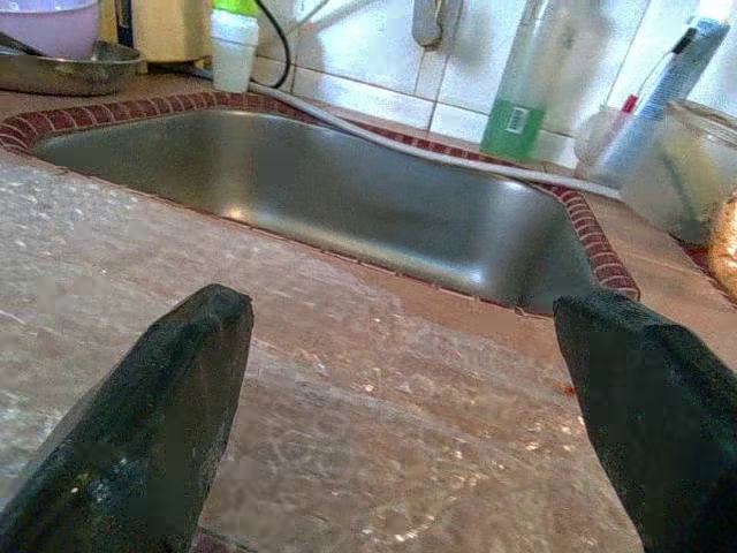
### Distance from camera: which is greater, point (188, 533) or point (659, 78)? Format: JSON
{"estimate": "point (659, 78)"}

### Distance from camera: which is greater, point (448, 527) or point (42, 210)? Format: JSON
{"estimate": "point (42, 210)"}

### Distance from camera: which is greater, point (396, 513) or point (395, 301)? Format: JSON
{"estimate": "point (395, 301)"}

### Not the pixel distance, the real one: how far is point (188, 533) from point (42, 210), in millimetres? Format: JSON
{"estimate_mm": 195}

### Guess how far point (515, 259) is from the lens. [millimetres] Format: JSON
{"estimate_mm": 509}

### I want to know how far point (515, 259) is from point (395, 301). [millimetres] Format: JSON
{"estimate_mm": 343}

### So how far is point (396, 513) from point (659, 78), in millimetres? Format: JSON
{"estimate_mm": 494}

